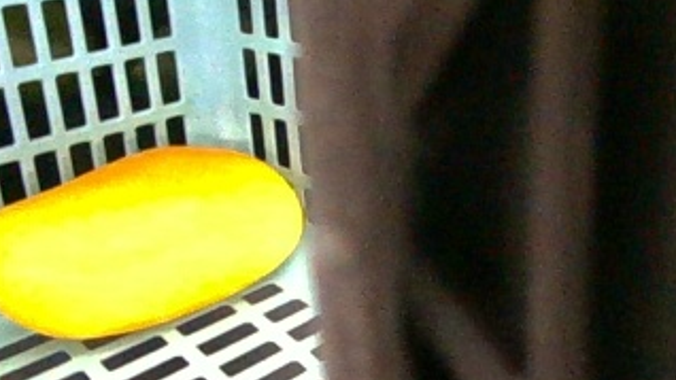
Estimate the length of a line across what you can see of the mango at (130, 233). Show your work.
Actual size ≈ 6.1 cm
Endpoints: (102, 166), (167, 321)
Size in pixels = √((167 − 102)² + (321 − 166)²) = 168 px
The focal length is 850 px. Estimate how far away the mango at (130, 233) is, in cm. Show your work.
Depth = focal length × actual size / size in pixels = 850 × 6.1 / 168 = 30.9 cm
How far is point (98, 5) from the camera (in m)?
0.303
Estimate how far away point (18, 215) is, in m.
0.284
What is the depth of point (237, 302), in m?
0.291
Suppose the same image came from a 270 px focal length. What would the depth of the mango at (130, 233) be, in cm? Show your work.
Depth = focal length × actual size / size in pixels = 270 × 6.1 / 168 = 9.8 cm
